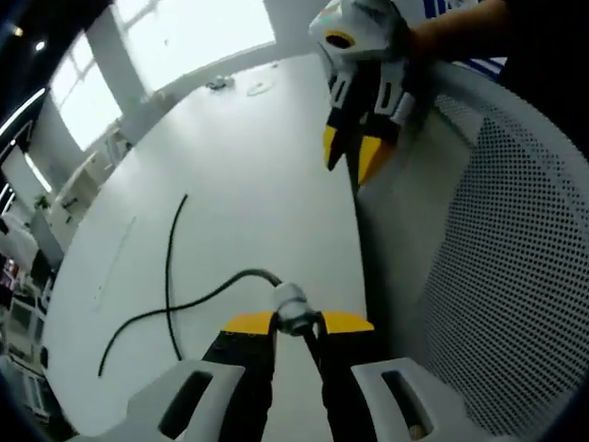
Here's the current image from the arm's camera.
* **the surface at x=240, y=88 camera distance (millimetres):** 1013
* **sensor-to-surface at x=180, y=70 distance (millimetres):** 1678
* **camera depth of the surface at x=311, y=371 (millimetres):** 201
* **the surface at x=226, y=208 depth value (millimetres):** 401
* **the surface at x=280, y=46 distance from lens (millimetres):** 1586
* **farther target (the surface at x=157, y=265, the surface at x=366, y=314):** surface at x=157, y=265
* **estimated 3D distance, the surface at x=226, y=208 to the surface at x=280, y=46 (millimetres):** 2045
